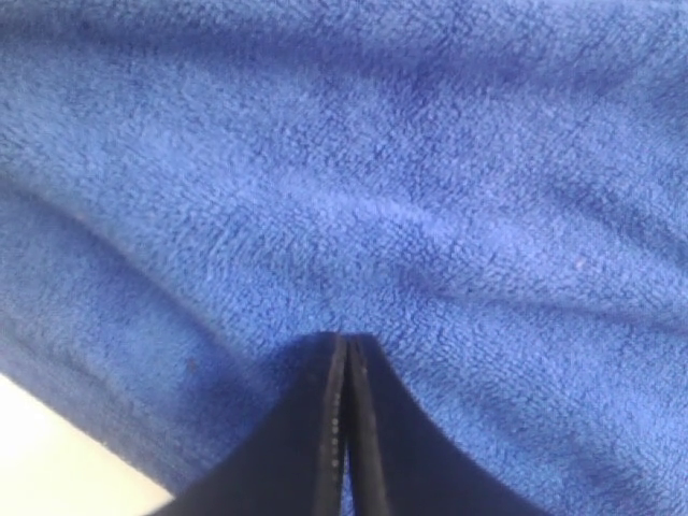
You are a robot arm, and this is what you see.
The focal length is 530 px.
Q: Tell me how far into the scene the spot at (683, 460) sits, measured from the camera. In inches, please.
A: Looks like 4.6 inches.
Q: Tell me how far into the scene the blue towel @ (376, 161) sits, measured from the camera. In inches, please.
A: Looks like 4.3 inches.
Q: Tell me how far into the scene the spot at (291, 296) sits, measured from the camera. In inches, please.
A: Looks like 4.3 inches.
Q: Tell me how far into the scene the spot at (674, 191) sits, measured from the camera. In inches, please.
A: Looks like 4.3 inches.
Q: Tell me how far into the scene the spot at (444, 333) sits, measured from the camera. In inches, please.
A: Looks like 4.4 inches.
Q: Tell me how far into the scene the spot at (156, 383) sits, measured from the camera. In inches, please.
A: Looks like 4.5 inches.
